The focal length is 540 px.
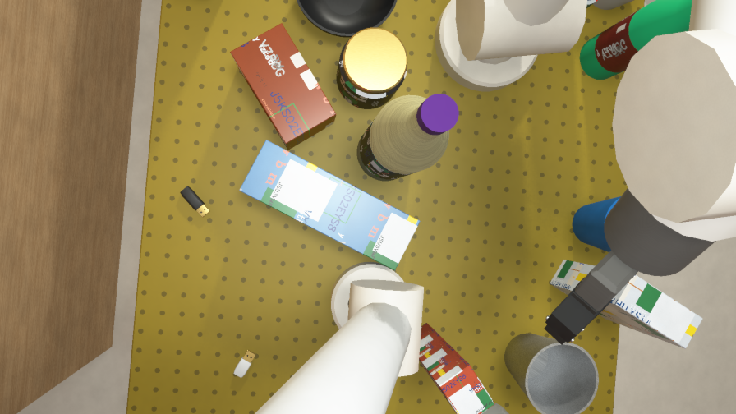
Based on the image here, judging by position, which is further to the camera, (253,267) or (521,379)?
(253,267)

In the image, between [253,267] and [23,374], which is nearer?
[253,267]

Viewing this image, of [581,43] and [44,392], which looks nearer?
[581,43]

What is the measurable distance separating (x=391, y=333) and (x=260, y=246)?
318 mm

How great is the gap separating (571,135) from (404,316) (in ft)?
1.29

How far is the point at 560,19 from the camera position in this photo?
0.57m

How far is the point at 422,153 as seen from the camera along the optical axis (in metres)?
0.50

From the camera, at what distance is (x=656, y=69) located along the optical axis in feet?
0.98

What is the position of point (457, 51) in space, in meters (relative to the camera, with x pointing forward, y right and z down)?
(0.689, 0.115, -0.200)

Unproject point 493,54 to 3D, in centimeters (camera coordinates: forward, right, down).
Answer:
(59.9, 14.0, -17.0)

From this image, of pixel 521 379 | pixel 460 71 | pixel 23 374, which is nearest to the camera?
pixel 521 379

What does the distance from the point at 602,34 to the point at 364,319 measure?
51.1 cm

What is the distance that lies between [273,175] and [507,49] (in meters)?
0.30

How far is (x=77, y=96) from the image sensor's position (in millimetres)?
1006

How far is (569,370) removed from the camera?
2.251 feet

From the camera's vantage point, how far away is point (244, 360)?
68.5 centimetres

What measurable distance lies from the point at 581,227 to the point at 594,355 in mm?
185

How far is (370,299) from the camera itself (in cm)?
52.3

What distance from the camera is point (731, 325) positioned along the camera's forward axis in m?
1.48

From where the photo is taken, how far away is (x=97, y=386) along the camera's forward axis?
1.30 meters

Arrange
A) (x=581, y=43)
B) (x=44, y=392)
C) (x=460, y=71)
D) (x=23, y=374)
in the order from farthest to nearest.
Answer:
1. (x=44, y=392)
2. (x=23, y=374)
3. (x=581, y=43)
4. (x=460, y=71)

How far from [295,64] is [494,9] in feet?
0.76

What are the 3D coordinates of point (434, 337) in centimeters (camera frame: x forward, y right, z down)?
(65.3, 8.1, 15.9)
